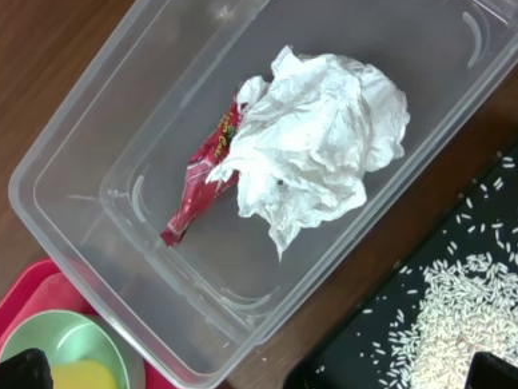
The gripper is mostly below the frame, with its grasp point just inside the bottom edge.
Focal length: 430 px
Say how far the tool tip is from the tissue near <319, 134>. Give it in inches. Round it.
Around 9 inches

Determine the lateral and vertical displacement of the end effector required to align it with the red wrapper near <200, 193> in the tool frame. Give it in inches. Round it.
Left: 2 inches, down: 2 inches

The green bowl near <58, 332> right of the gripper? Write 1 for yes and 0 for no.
0

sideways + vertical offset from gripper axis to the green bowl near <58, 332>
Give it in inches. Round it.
Left: 6 inches, down: 6 inches

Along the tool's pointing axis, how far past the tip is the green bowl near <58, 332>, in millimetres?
Around 200 millimetres

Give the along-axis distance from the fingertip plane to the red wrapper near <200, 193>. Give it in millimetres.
Around 233 millimetres

